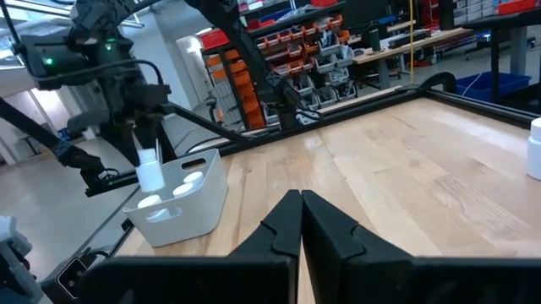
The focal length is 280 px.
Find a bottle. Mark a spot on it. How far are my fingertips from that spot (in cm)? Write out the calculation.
Where the fingertips would meet: pixel (297, 199), depth ≈ 10.9 cm
Bottle: pixel (149, 169), depth ≈ 46.7 cm
Forward = object depth - fingertip depth = 46.7 - 10.9 = 35.8 cm
Right of the fingertips ≈ -21.9 cm
Down from the fingertips ≈ 0.9 cm
Distance = √(forward² + right² + down²) = √(35.8² + (-21.9)² + 0.9²) = 42.0 cm
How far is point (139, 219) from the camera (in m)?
0.430
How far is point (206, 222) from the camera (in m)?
0.449
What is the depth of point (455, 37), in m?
2.301
